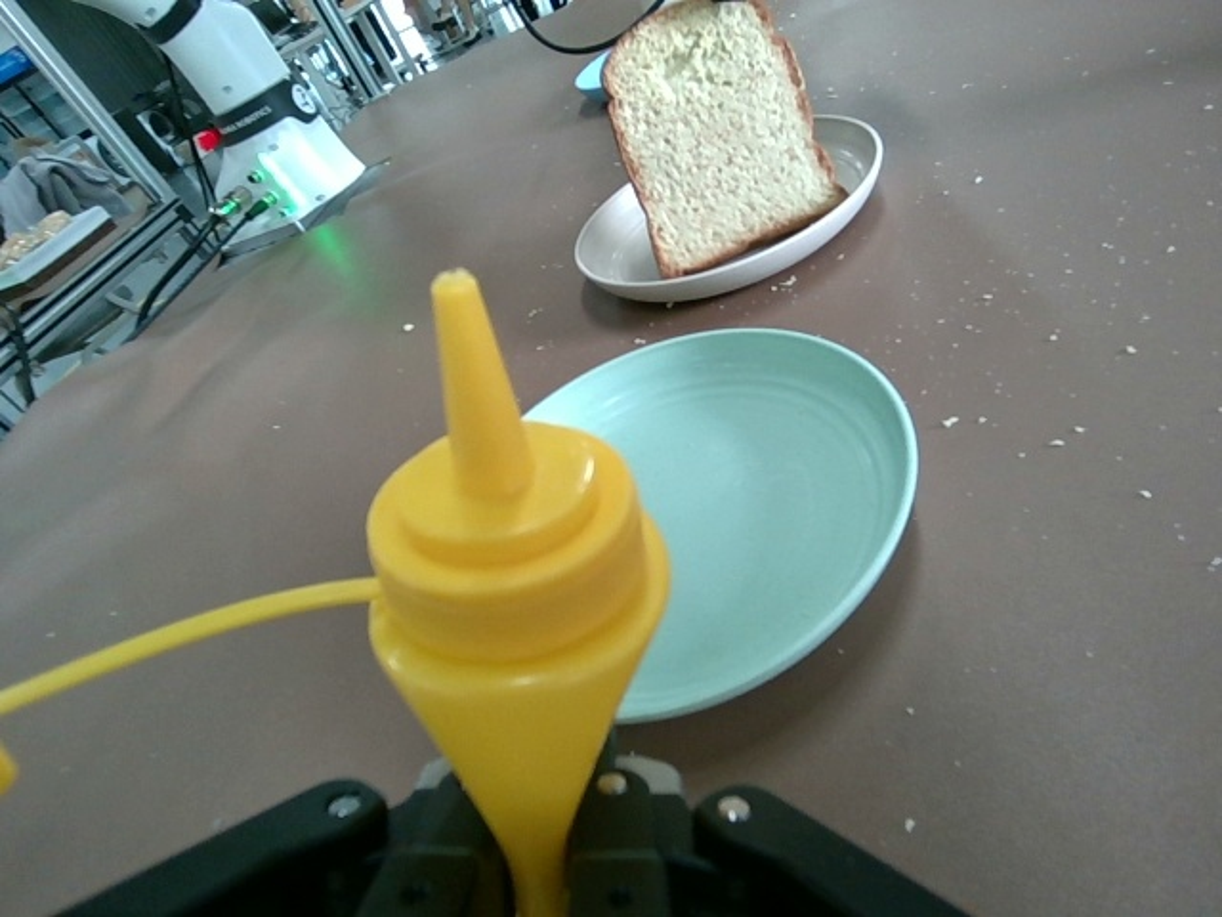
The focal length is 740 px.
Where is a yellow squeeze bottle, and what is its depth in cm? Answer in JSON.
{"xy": [520, 554], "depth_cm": 8.8}
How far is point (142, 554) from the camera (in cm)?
48.0
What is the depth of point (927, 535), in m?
0.257
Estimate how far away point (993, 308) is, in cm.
32.8
